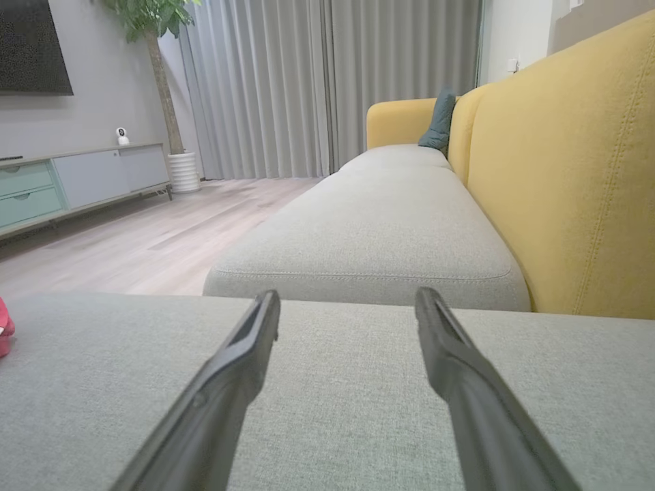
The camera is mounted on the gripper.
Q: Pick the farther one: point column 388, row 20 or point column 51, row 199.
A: point column 388, row 20
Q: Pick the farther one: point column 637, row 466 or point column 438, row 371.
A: point column 637, row 466
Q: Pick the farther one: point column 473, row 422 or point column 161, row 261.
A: point column 161, row 261
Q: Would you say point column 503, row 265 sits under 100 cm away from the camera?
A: yes
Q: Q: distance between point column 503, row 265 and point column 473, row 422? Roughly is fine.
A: 52 cm
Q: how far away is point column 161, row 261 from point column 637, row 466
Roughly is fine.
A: 176 cm
